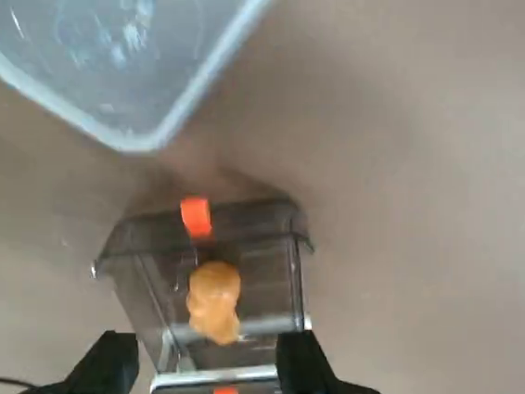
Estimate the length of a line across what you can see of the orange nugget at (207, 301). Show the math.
Real size ~ 3.5 cm
Endpoints: (185, 301), (236, 303)
Size in pixels = sqrt((236 - 185)**2 + (303 - 301)**2) = 51 px
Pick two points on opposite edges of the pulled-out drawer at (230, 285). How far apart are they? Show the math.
Real size ~ 14.9 cm
Endpoints: (119, 297), (302, 278)
Size in pixels = sqrt((302 - 119)**2 + (297 - 278)**2) = 184 px
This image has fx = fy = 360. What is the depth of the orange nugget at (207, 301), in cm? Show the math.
Distance = focal length * real size / size in pixels = 360 * 3.5 / 51 = 24.7 cm
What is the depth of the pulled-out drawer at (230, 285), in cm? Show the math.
Distance = focal length * real size / size in pixels = 360 * 14.9 / 184 = 29.2 cm
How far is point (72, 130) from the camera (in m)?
0.21
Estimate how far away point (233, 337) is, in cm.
27.0
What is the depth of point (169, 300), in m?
0.30
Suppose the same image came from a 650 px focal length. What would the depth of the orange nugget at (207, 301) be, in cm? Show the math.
Distance = focal length * real size / size in pixels = 650 * 3.5 / 51 = 44.6 cm
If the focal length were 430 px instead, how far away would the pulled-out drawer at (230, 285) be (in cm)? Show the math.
Distance = focal length * real size / size in pixels = 430 * 14.9 / 184 = 34.8 cm
